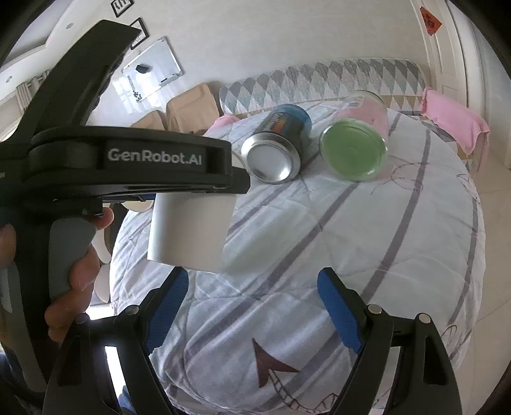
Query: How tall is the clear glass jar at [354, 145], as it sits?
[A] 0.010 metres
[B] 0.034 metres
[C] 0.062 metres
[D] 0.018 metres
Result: [C] 0.062 metres
